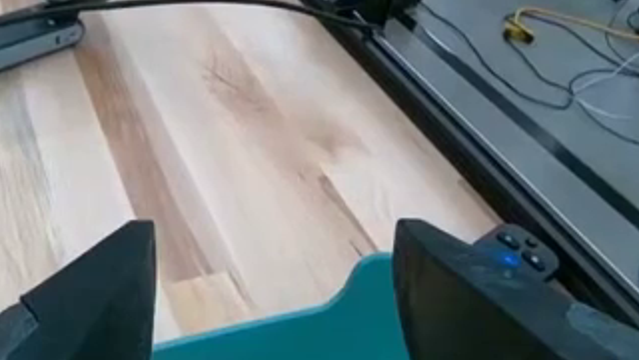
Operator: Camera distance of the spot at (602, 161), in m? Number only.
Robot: 2.24
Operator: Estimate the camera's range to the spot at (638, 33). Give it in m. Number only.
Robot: 3.01
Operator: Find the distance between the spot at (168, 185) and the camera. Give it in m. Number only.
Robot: 0.39
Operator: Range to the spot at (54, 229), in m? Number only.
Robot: 0.35
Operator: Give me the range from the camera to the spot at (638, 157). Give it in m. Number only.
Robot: 2.30
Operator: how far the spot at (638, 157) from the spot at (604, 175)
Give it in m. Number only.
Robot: 0.20
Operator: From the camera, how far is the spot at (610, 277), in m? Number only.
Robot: 0.40
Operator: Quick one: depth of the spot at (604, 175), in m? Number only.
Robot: 2.18
